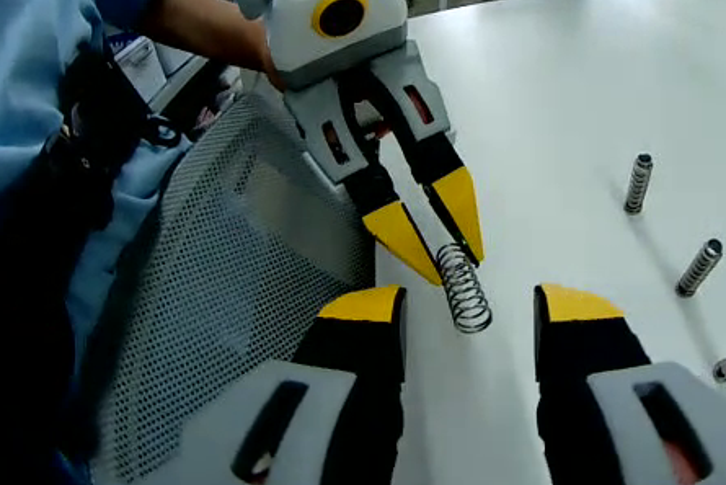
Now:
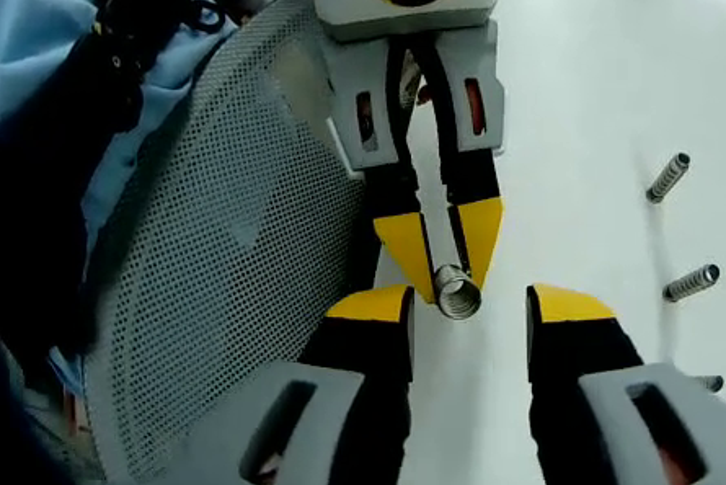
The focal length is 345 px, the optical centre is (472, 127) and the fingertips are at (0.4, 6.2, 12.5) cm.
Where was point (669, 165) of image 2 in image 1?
[634, 171]
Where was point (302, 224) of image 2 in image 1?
[291, 333]
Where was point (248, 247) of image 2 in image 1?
[241, 353]
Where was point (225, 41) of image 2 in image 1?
[187, 152]
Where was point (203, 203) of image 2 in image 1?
[188, 311]
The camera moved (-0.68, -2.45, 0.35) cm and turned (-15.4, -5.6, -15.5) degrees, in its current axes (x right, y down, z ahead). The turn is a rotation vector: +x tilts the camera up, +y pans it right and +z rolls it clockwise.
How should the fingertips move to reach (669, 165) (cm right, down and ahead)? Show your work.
In image 1: (634, 171)
Lens distortion: noticeable, but triangulation still works here
With the camera's turn undone = (634, 171) rotated by (15.4, 5.6, 15.5) degrees = (668, 127)
Shift in y = 127 - 165 = -38 px
Pixels from centre = 127 - 127 = 0 px
Depth = (focal length * move down - pixels from centre * move ahead) / shift = (345 * (-2.45) - 0 * 0.35) / (-38) = (-845.25 - 0) / (-38) = -845.25 / (-38) = 22.2 cm
Right of the camera: about 14.4 cm
Down from the camera: about 2.8 cm
Offset = (right, down, depth) - fingertips = (14.4, 2.8, 22.2) - (0.4, 6.2, 12.5) = (14.0, -3.4, 9.7) cm
Between the fingers? no
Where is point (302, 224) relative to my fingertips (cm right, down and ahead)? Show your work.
In image 1: (291, 333)
Lens distortion: too large to triangulate
Depth: about 22.8 cm
Right of the camera: about -12.7 cm
Down from the camera: about 7.2 cm
Offset = (right, down, depth) - fingertips = (-12.7, 7.2, 22.8) - (0.4, 6.2, 12.5) = (-13.1, 1.0, 10.3) cm
Between the fingers? no
